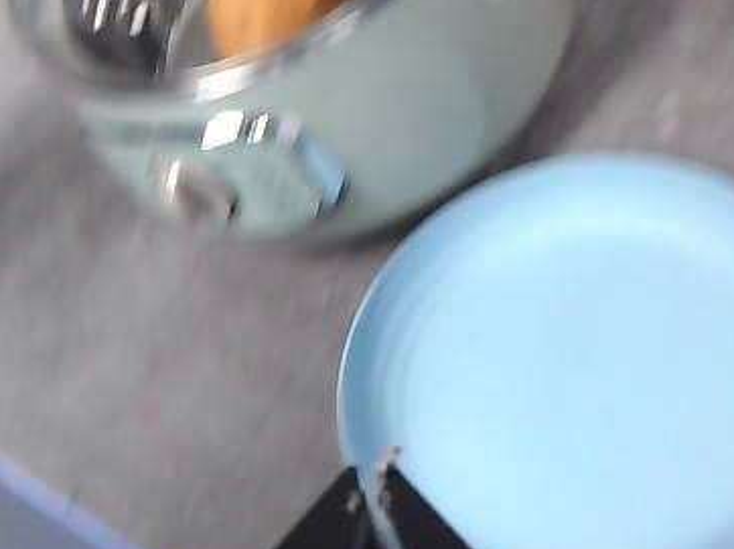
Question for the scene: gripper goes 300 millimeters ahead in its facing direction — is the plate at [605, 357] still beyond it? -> No
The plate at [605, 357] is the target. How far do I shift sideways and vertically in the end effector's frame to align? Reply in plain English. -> You'd move 97 millimeters to the right and 81 millimeters down.
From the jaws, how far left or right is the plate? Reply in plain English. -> Should be 97 millimeters to the right.
